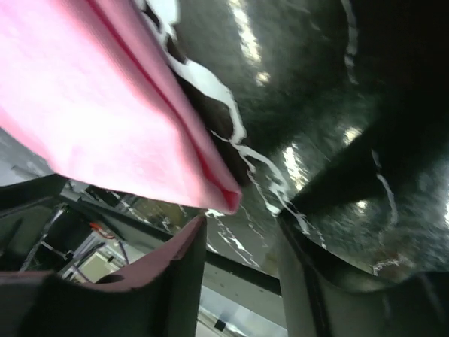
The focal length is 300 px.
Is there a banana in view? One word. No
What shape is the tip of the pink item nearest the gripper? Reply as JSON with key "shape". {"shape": "rounded point"}
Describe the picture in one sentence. A dark gripper reaches toward a folded pink item, which looks like cloth, on a glossy black surface with white veins.
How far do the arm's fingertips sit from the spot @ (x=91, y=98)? 8.8 centimeters
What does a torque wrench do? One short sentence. It tightens a bolt or nut to a set torque.
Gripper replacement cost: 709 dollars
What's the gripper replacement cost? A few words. 709 dollars
